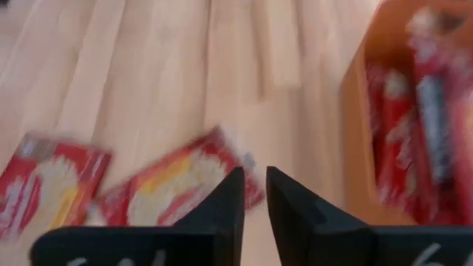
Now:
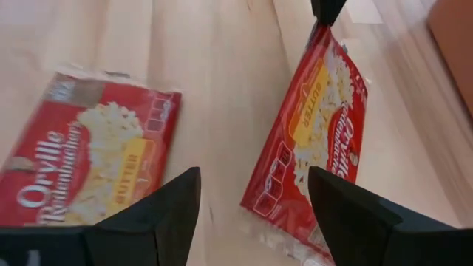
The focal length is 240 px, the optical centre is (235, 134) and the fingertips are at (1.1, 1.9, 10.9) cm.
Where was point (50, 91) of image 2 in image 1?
[20, 148]
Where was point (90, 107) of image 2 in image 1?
[45, 161]
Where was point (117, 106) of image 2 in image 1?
[63, 161]
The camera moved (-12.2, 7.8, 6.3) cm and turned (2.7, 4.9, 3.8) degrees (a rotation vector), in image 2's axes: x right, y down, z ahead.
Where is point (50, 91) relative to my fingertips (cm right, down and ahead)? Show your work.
Match in image 1: (20, 148)
Lens distortion: small
With the camera's turn undone = (20, 148) rotated by (-2.7, -4.9, -3.8) degrees = (-20, 177)
Shift in y = 177 − 91 = 86 px
Pixels from centre = 177 − 134 = 43 px
Depth = (focal length × move down − pixels from centre × move ahead) ÷ shift = (240 × 7.8 − 43 × 6.3) ÷ 86 = (1872 − 270.9) ÷ 86 = 1601.1 ÷ 86 = 18.6 cm
Right of the camera ≈ -14.5 cm
Down from the camera ≈ -3.4 cm
From the fingertips = (right, down, depth) − fingertips = (-14.5, -3.4, 18.6) − (1.1, 1.9, 10.9) = (-15.6, -5.3, 7.7) cm
Between the fingers? no
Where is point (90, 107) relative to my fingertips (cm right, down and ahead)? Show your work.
Match in image 1: (45, 161)
Lens distortion: small
With the camera's turn undone = (45, 161) rotated by (-2.7, -4.9, -3.8) degrees = (10, 189)
Shift in y = 189 − 107 = 82 px
Pixels from centre = 189 − 134 = 55 px
Depth = (focal length × move down − pixels from centre × move ahead) ÷ shift = (240 × 7.8 − 55 × 6.3) ÷ 82 = (1872 − 346.5) ÷ 82 = 1525.5 ÷ 82 = 18.6 cm
Right of the camera = (x − centre x) × depth ÷ focal length = (90 − 235) × 18.6 ÷ 240 = -11.2 cm
Down from the camera = (y − centre y) × depth ÷ focal length = (107 − 134) × 18.6 ÷ 240 = -2.1 cm
From the fingertips = (right, down, depth) − fingertips = (-11.2, -2.1, 18.6) − (1.1, 1.9, 10.9) = (-12.3, -4.0, 7.7) cm
Between the fingers? no
